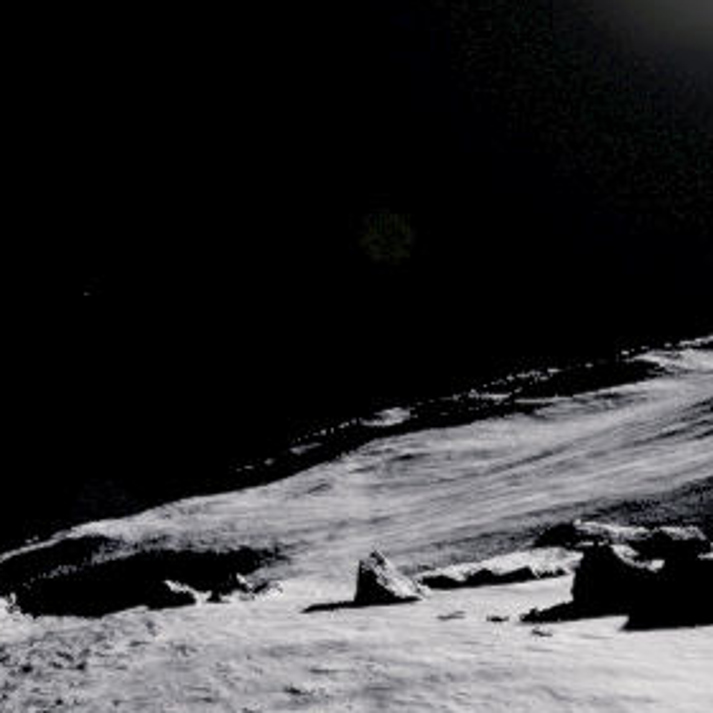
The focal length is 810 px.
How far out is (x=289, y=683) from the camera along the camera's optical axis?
22.8 m

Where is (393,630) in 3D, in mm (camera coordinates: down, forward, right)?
(10068, 29549, 1090)

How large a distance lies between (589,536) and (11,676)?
4047cm

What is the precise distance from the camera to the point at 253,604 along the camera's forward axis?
1788 inches

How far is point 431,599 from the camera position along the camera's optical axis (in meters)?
40.4

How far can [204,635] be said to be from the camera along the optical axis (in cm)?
3365

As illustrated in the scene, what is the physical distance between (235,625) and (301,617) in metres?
2.94

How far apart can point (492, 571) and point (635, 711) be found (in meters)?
31.6

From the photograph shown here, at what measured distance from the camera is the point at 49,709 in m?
26.7

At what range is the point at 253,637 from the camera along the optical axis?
1225 inches

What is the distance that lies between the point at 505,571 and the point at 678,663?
2659 cm

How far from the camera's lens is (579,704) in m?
17.6

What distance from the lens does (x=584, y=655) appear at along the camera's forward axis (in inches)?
901

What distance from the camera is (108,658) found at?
33380 mm

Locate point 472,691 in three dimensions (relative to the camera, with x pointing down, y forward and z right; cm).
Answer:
(800, 1948, 255)

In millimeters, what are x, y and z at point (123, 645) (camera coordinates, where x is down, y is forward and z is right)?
(13312, 35642, -10723)
